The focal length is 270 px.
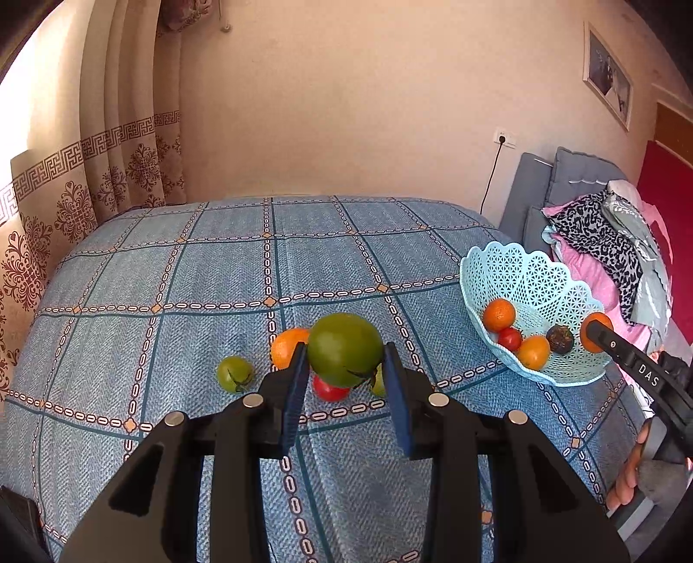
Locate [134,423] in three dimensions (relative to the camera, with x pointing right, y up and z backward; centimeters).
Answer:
(-16.8, -11.2, -14.3)

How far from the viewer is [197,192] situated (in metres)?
1.00

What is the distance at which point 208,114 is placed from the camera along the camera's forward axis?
0.81 m

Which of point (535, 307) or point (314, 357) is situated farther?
point (535, 307)

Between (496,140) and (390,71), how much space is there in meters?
0.69

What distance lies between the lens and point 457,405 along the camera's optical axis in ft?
0.24

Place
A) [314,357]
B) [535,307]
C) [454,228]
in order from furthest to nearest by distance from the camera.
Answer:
1. [454,228]
2. [535,307]
3. [314,357]

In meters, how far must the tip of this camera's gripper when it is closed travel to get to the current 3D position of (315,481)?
0.11

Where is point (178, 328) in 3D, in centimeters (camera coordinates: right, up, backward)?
(-16.2, -4.4, -22.4)

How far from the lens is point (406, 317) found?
0.28m

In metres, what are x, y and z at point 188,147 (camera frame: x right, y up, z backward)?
(-0.642, 0.571, -0.865)

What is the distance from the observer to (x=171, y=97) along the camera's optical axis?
2.157 feet

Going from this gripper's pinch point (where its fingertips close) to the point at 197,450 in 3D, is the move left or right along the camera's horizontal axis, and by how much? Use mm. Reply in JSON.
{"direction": "left", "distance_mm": 45}

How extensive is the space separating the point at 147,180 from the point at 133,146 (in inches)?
4.71

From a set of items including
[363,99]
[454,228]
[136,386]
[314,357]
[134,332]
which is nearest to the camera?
[314,357]

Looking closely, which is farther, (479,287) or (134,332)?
(479,287)

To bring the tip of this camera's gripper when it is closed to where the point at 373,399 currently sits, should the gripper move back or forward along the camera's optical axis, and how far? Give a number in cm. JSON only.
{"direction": "forward", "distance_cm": 7.5}

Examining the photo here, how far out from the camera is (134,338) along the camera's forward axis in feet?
0.67

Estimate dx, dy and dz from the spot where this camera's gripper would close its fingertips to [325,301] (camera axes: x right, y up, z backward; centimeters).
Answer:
(-1.9, 1.7, -15.6)

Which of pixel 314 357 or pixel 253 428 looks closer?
pixel 253 428

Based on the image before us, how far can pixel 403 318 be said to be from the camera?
0.912 feet

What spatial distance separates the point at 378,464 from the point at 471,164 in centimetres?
143.2

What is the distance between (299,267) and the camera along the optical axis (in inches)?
12.55

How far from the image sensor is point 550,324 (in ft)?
0.90

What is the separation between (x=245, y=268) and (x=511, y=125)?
60.68 inches

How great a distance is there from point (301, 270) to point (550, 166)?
1.66m

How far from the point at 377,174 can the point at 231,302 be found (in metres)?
1.06
